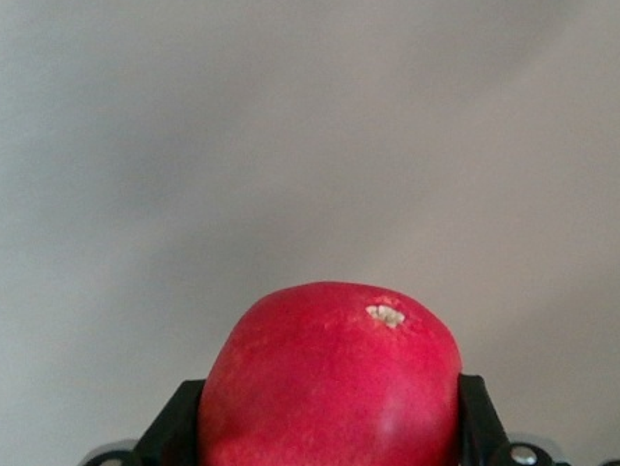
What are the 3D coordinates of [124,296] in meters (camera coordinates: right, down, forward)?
(-0.115, 0.039, 0.355)

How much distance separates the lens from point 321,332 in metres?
0.125

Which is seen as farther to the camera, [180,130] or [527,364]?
[527,364]

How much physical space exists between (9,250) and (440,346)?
0.922ft

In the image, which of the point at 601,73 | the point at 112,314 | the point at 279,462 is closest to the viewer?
the point at 279,462

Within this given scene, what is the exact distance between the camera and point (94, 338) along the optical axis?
0.373 metres

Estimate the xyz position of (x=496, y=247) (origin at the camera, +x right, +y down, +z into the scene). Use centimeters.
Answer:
(12.9, 1.0, 36.3)

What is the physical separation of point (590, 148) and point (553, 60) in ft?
0.228

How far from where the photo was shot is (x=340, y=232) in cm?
34.1

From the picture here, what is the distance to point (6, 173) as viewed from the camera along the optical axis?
11.71 inches

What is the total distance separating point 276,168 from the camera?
1.017ft

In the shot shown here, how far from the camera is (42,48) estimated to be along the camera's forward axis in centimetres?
26.0

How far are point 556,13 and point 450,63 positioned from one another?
62mm

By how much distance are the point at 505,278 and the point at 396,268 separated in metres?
0.085

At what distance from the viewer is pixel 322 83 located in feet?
0.922

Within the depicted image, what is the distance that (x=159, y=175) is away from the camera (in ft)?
1.004

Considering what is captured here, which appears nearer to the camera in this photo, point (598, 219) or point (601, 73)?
point (601, 73)

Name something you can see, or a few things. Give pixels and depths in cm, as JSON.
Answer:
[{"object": "apple", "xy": [330, 405], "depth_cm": 11.5}]
